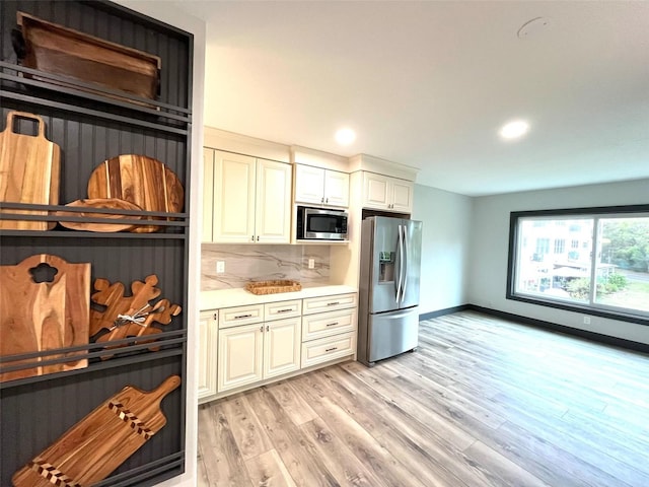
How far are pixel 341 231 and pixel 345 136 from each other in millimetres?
1089

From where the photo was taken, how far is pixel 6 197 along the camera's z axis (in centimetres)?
92

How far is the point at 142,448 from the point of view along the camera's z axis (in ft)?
4.02

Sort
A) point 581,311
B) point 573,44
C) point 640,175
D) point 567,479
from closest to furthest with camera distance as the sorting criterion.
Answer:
point 573,44 → point 567,479 → point 640,175 → point 581,311

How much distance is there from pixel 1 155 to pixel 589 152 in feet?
14.4

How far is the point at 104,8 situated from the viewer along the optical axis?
109 cm

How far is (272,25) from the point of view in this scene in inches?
50.1

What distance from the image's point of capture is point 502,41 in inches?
50.2

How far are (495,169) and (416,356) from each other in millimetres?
2718

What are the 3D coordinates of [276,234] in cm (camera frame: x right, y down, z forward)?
(-52, -9, 280)

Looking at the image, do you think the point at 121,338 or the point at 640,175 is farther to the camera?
the point at 640,175

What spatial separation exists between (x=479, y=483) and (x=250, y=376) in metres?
1.86

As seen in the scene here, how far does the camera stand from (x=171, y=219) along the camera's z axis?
1.25 metres

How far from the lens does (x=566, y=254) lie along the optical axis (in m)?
4.47

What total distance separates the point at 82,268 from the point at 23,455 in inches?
29.3

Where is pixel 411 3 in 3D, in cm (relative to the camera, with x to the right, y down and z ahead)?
(37, -102, 110)

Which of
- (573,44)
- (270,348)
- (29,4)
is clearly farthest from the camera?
(270,348)

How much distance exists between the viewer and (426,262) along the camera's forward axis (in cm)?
471

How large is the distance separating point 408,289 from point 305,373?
1.61m

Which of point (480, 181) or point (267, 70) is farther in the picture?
point (480, 181)

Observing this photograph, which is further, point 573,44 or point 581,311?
point 581,311

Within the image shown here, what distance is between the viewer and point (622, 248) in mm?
3889

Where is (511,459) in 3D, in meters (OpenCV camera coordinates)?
(1.30, 1.50, 1.80)
